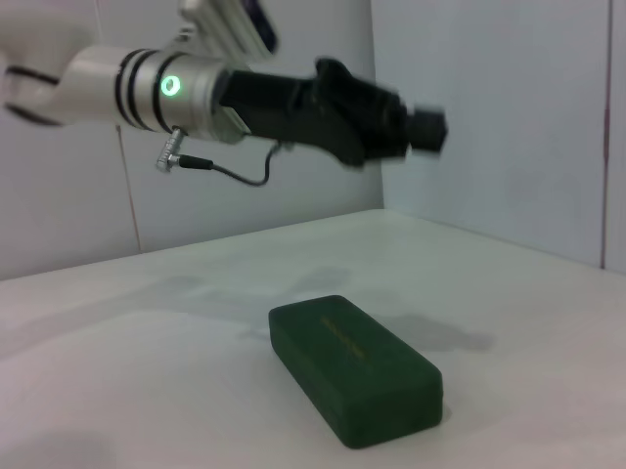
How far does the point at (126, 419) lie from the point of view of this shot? 0.390 meters
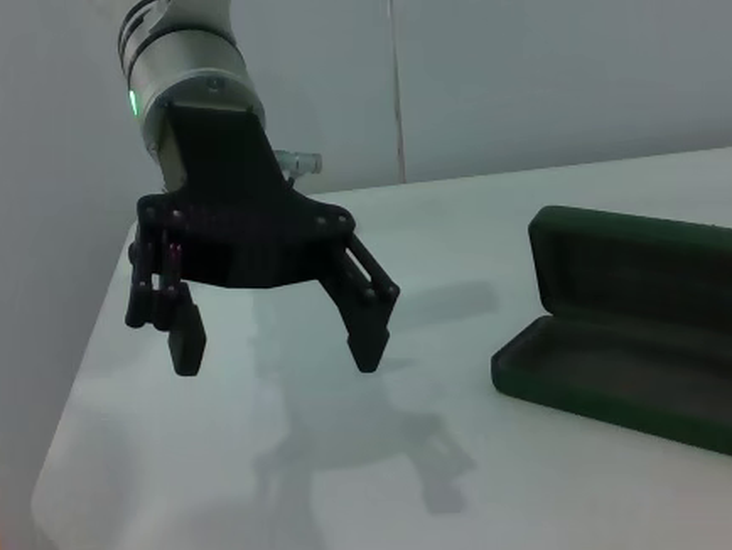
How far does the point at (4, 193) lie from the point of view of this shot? 0.756 meters
